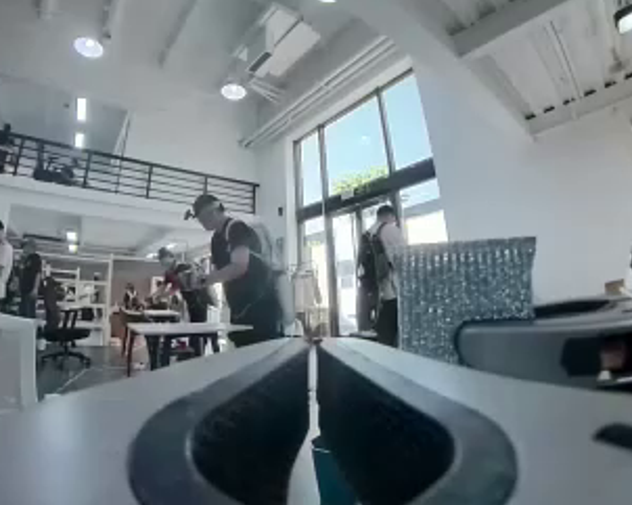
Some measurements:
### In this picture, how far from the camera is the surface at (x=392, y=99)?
453 centimeters.

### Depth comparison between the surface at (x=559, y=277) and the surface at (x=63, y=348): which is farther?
The surface at (x=63, y=348).

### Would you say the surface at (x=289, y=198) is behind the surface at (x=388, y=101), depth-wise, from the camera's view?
Yes.

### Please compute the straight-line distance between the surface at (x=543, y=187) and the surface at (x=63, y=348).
596 centimeters.

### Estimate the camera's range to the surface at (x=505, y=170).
314 centimeters.

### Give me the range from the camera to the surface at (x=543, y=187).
286 centimeters.

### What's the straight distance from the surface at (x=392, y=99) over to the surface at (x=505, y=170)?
227 centimeters.

